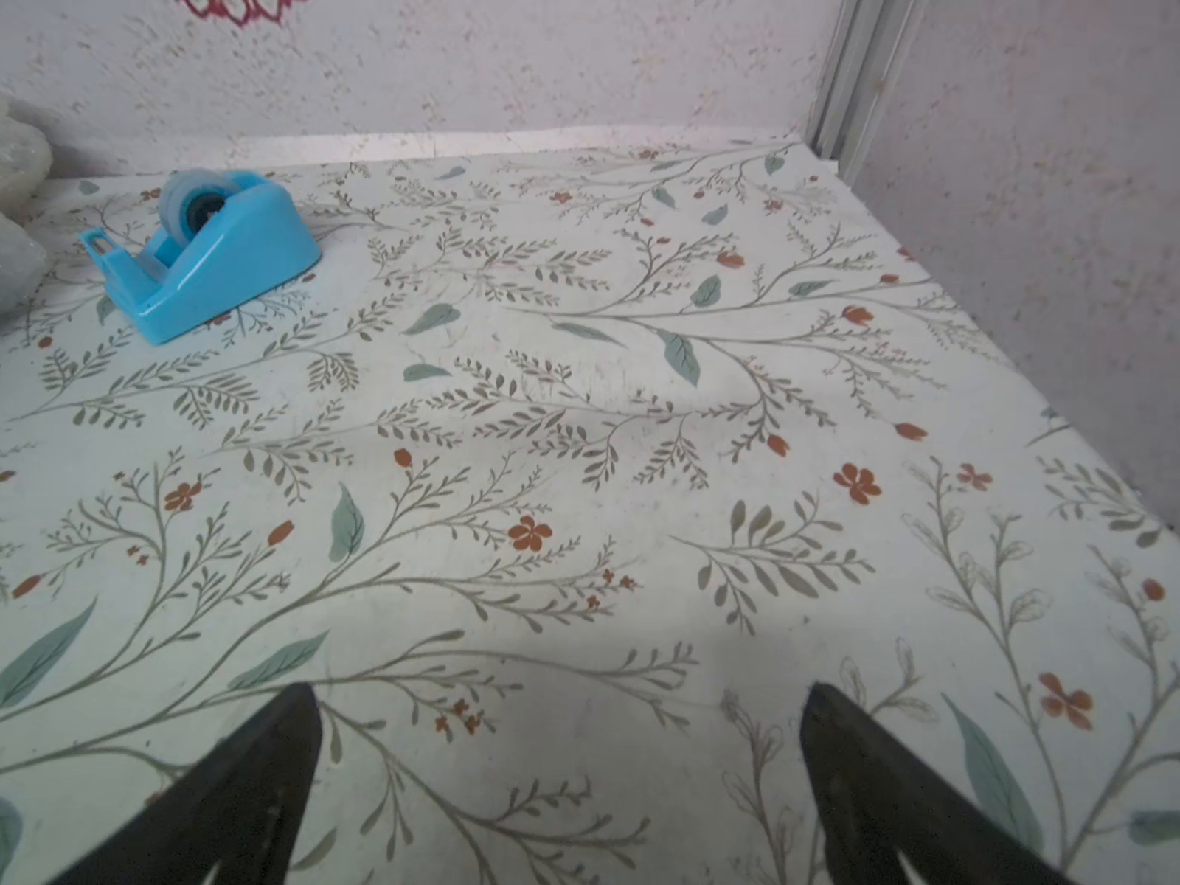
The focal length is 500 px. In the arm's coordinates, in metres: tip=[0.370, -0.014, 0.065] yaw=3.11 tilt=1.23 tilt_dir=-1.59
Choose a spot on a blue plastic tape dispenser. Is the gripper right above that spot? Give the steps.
Blue plastic tape dispenser: at (231, 244)
Where the gripper would land: (572, 781)
Offset right in the picture ≈ -0.176 m
Offset up in the picture ≈ 0.214 m
Picture right, in the arm's axes = (cos(yaw), sin(yaw)) = (cos(3.11), sin(3.11)) = (-1.000, 0.032)
Picture up, in the arm's axes = (-sin(yaw), cos(yaw)) = (-0.032, -1.000)
Move = offset right × picture right + offset up × picture up = -0.176 × (-1.000, 0.032) + 0.214 × (-0.032, -1.000) = (0.169, -0.220) m
Target = tip + move = (0.370, -0.014) + (0.169, -0.220) = (0.539, -0.234) m
Distance to move = √(0.169² + (-0.220)²) = 0.277 m
Lined up (within 0.02 m)? 0.277 ≥ 0.02, so no
